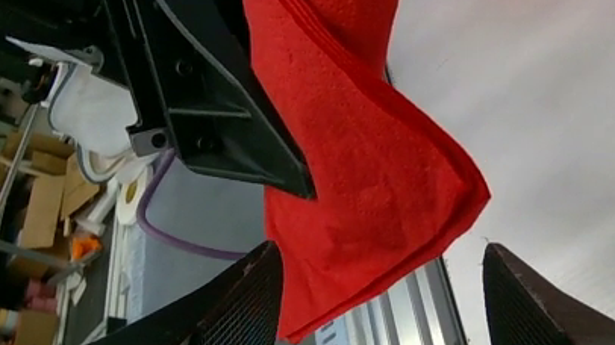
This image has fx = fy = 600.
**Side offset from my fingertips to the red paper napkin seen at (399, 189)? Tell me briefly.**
Looks like 0.005 m right.

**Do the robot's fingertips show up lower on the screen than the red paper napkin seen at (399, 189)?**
Yes.

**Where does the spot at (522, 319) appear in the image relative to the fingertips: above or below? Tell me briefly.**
In the image, the spot at (522, 319) is below the fingertips.

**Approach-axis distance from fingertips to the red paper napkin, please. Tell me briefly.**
Around 0.016 m to go.

